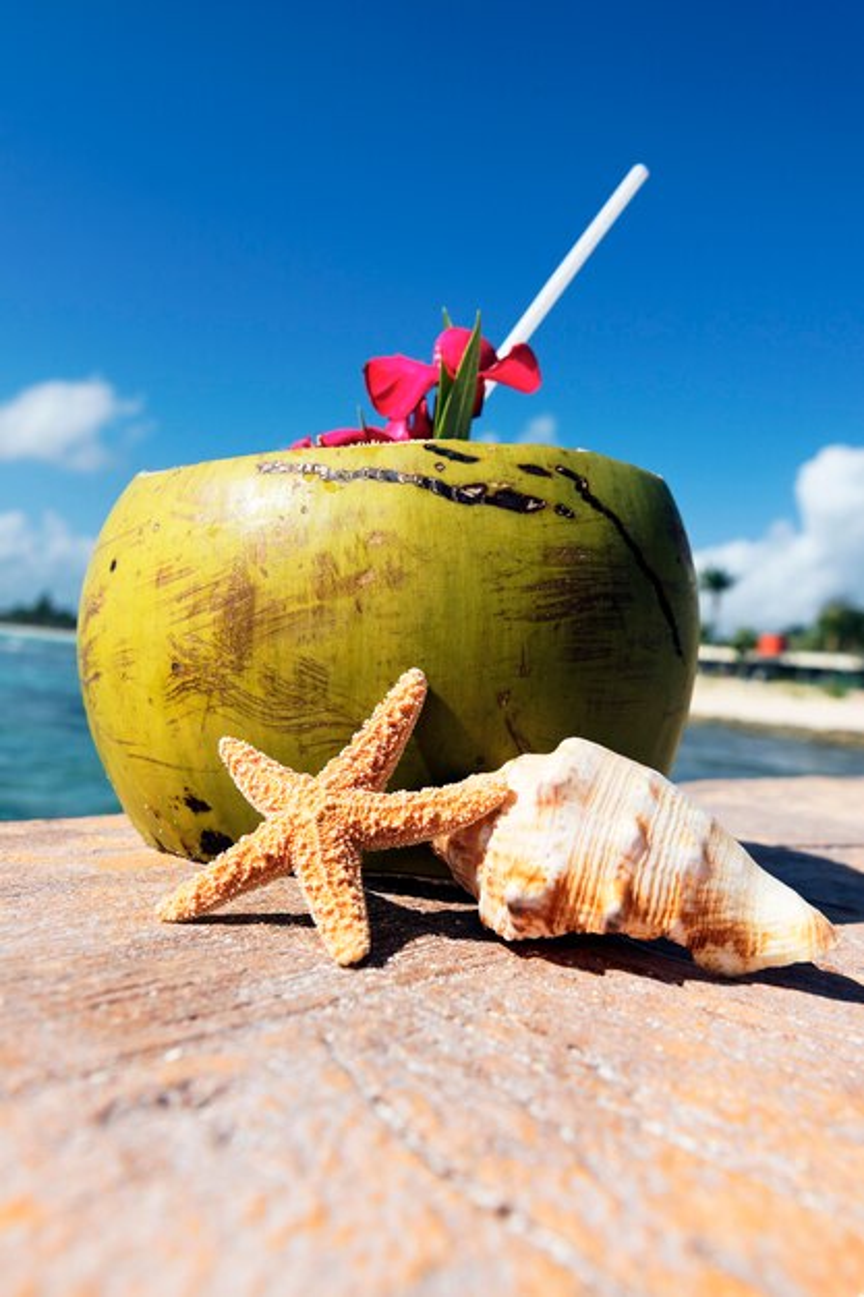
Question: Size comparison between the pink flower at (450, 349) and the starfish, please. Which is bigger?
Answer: The starfish

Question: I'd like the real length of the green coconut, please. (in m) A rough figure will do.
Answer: 0.16m

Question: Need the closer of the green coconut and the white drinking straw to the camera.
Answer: The green coconut

